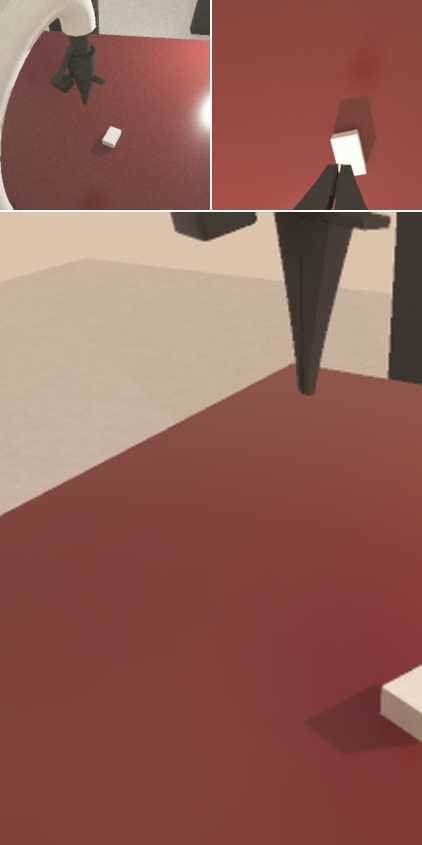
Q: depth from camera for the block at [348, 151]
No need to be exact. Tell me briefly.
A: Roughly 35 centimetres.
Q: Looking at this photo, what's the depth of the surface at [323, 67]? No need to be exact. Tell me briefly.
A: Around 36 centimetres.
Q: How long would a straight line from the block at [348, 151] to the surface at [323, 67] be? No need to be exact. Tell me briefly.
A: Somewhere around 14 centimetres.
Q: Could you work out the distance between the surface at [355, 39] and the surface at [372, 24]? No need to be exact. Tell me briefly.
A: 3 centimetres or so.
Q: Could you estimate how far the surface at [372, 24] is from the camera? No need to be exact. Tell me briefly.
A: About 33 centimetres.
